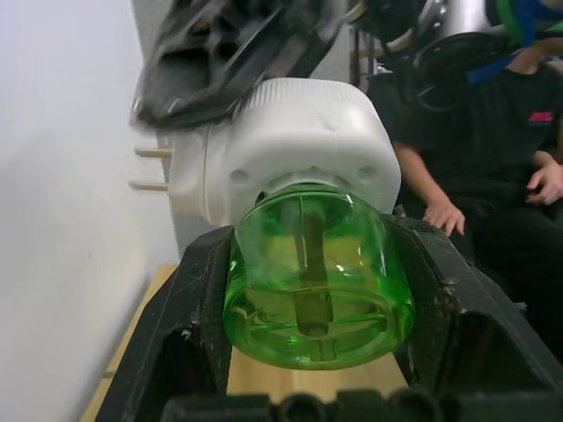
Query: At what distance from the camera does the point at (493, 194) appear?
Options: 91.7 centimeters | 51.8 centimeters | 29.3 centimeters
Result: 91.7 centimeters
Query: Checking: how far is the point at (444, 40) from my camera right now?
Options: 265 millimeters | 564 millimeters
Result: 265 millimeters
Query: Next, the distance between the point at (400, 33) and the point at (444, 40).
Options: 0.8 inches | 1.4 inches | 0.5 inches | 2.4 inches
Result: 1.4 inches
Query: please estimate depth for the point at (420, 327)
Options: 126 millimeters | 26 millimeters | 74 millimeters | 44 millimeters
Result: 74 millimeters
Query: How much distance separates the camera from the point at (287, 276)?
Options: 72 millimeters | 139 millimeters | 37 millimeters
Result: 72 millimeters
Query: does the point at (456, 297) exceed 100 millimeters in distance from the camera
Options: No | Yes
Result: No
